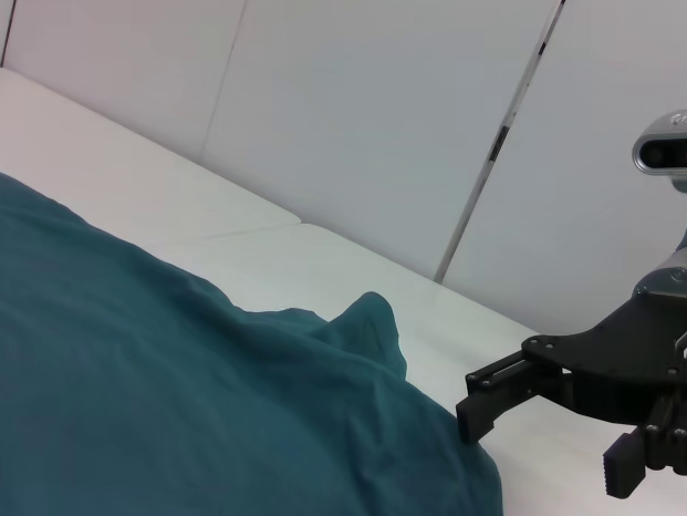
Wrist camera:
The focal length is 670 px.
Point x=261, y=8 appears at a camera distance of 89.7 cm.
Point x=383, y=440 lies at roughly 41.4 cm from the camera.
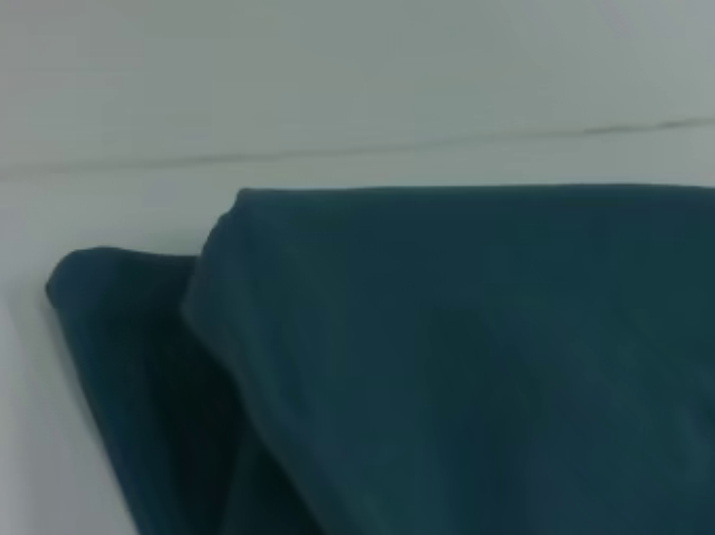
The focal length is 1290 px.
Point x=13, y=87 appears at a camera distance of 38.5 cm.
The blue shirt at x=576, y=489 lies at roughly 26.6 cm from the camera.
